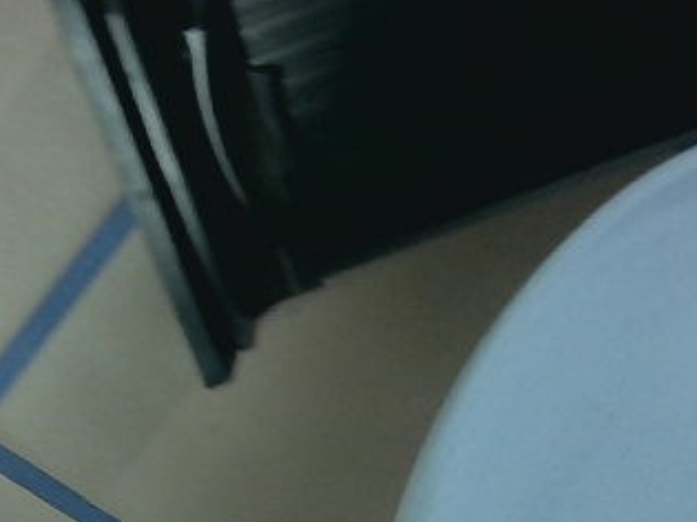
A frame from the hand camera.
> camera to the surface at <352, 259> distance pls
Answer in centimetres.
34.5 centimetres.
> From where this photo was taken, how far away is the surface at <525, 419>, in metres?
0.201 metres.
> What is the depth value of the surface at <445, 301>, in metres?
0.362 metres.
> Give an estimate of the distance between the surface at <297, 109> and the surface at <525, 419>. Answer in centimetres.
15.8 centimetres.
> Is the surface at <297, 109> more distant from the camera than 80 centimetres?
No.
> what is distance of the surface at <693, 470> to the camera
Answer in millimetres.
215 millimetres.
